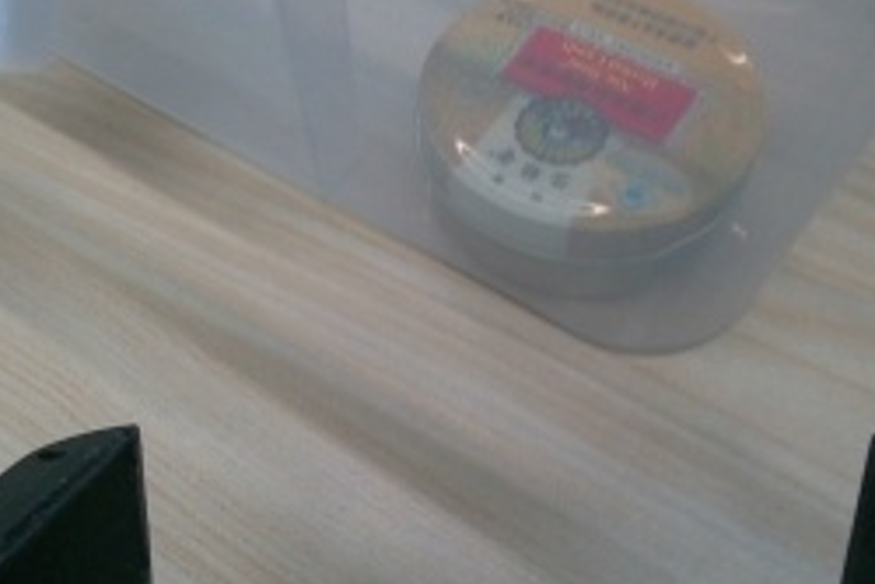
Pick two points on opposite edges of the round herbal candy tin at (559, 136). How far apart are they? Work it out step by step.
Actual span ≈ 7.5 cm
Opposite edges: (421, 136), (761, 136)
Span in the image = 761 - 421 = 340 px
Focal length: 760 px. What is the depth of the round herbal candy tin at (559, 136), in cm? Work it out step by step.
Depth = focal length * actual span / span in the image = 760 * 7.5 / 340 = 16.8 cm
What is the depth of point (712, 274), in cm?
16.7
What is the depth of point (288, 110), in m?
0.188
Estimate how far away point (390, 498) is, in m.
0.147
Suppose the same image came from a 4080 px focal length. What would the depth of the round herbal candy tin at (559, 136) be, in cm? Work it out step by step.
Depth = focal length * actual span / span in the image = 4080 * 7.5 / 340 = 90.0 cm
